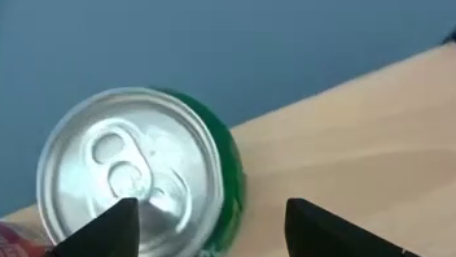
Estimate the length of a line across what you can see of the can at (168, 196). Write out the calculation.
Real span ≈ 6.6 cm
Endpoints: (55, 128), (235, 237)
Span in pixels = √((235 − 55)² + (237 − 128)²) = 210 px
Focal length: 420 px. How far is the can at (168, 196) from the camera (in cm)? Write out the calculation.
Depth = focal length × real span ÷ span in pixels = 420 × 6.6 ÷ 210 = 13.2 cm
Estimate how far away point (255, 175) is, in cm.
24.1
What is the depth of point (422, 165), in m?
0.23
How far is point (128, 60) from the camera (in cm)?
31.9
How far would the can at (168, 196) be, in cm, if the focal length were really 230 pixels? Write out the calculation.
Depth = focal length × real span ÷ span in pixels = 230 × 6.6 ÷ 210 = 7.2 cm
